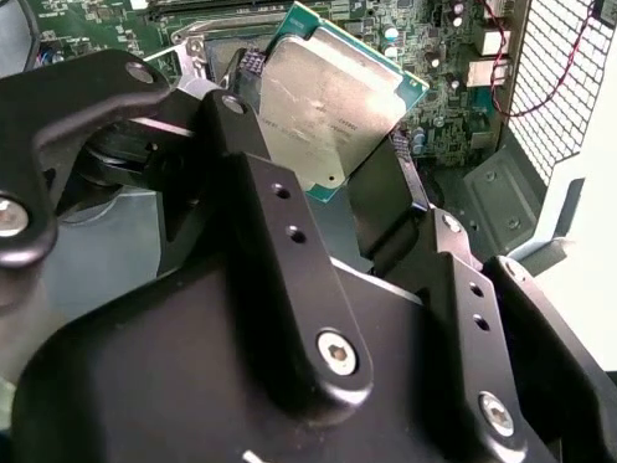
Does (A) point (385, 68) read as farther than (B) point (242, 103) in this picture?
Yes

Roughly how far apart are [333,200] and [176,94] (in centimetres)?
26.5

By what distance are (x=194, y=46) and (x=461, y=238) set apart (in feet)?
0.818

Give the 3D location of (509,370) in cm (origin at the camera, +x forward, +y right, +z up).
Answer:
(8.8, 3.5, -2.4)

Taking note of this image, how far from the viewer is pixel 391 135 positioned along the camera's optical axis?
155 mm

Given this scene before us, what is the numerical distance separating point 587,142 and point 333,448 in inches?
7.35

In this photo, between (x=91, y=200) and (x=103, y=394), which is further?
(x=91, y=200)

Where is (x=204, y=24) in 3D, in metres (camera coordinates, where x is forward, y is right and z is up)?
(0.308, -0.067, 0.134)

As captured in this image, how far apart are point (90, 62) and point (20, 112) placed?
26mm

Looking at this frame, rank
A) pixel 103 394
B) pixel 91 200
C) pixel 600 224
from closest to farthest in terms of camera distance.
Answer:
pixel 103 394 → pixel 91 200 → pixel 600 224

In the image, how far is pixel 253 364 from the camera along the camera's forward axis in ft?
0.224

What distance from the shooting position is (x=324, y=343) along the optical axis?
6.8 centimetres

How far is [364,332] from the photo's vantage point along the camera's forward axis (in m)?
0.085

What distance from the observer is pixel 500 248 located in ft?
0.907

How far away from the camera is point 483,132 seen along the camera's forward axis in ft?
1.115

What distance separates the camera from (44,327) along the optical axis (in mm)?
64

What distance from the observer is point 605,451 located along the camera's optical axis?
0.292 ft

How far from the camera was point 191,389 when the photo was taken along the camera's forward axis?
0.061m

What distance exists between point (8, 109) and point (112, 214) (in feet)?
1.051

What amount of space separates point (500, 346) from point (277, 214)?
0.157ft

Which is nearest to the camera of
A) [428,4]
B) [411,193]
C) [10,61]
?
[411,193]

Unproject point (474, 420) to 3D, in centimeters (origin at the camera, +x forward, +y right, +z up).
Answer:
(7.3, 2.4, -2.7)

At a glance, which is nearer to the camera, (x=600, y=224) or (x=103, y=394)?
(x=103, y=394)
